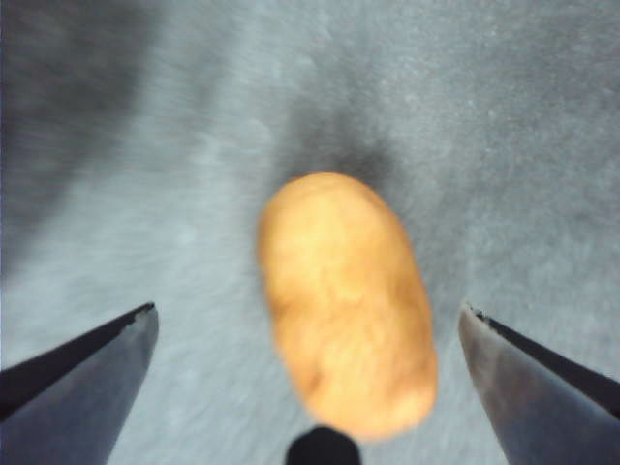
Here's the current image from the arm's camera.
[request] Find the true width of the potato seen at [345, 300]. Report lengths in inches. Round it. Return JSON.
[reply] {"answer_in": 2}
[request] length the potato seen at [345, 300] please
Report lengths in inches. Round it. Return JSON.
[reply] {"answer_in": 4}
